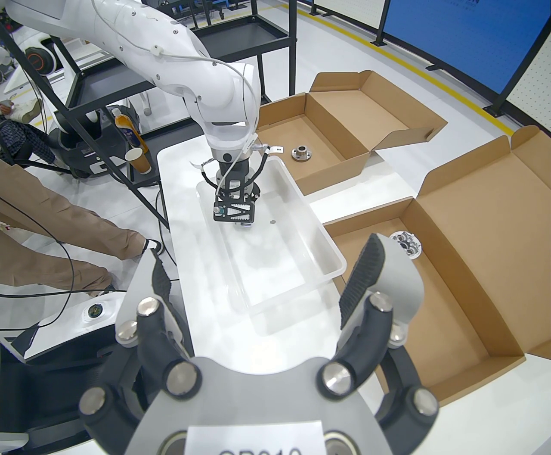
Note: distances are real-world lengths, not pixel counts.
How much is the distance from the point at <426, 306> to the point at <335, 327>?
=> 176 millimetres
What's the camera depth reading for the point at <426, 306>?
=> 370 millimetres
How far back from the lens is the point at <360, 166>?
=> 508 millimetres
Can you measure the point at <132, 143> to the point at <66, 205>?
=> 371 millimetres
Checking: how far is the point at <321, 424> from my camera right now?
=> 48 millimetres
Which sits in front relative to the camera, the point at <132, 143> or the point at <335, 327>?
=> the point at <335, 327>
